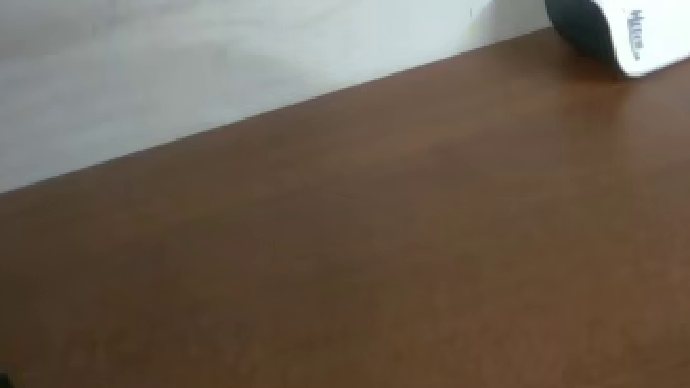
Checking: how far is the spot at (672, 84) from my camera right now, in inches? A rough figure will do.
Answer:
around 19 in
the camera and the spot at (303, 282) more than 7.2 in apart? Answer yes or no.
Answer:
yes
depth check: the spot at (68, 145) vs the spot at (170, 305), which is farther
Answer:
the spot at (68, 145)
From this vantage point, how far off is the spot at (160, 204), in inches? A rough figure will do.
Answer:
around 21 in
